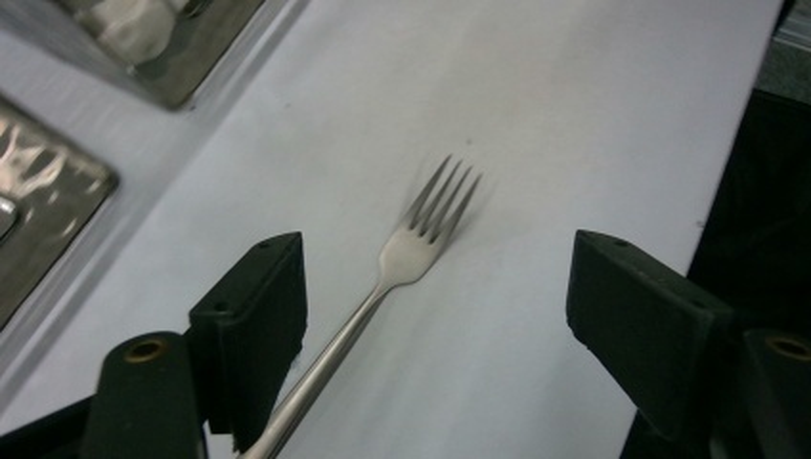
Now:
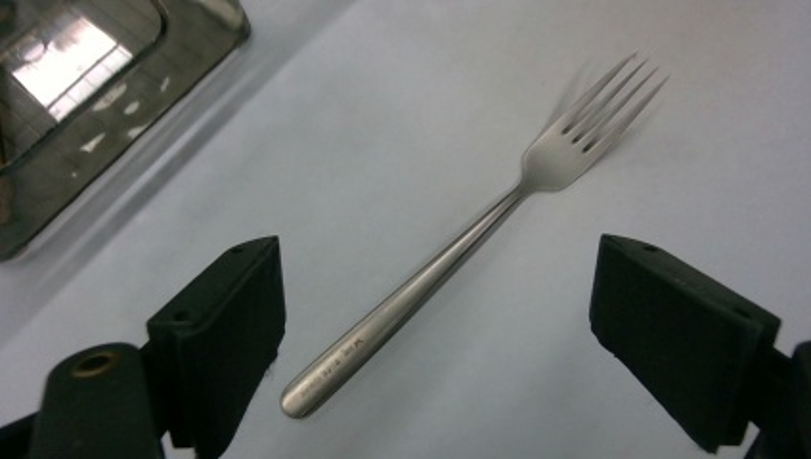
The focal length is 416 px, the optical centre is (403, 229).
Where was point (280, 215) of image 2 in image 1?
hidden
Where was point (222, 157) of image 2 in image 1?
[106, 306]
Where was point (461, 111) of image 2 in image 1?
[320, 223]
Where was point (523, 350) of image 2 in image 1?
[397, 441]
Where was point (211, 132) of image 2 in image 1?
[93, 283]
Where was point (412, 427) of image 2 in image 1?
out of view
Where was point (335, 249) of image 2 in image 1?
hidden
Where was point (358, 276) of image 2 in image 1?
hidden
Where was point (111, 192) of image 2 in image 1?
out of view
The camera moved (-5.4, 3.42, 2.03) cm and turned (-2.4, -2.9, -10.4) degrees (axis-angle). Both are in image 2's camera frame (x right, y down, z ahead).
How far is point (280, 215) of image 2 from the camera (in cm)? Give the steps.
Same point in image 1: hidden, so can't triangulate
Depth by eye: about 17.1 cm
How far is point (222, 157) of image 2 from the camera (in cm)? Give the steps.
Same point in image 1: (106, 306)
Lens distortion: small
Corrected for the turn = (106, 306) rotated by (2.4, 2.9, 10.4) degrees = (131, 235)
Parallax in x = 131 - 222 = -91 px
Pixels from centre = 131 - 403 = -272 px
Depth = (focal length * move right - pixels from centre * move ahead) / parallax = (416 * (-5.4) - (-272) * 2.03) / (-91) = (-2246.4 - (-552.16)) / (-91) = -1694.24 / (-91) = 18.6 cm
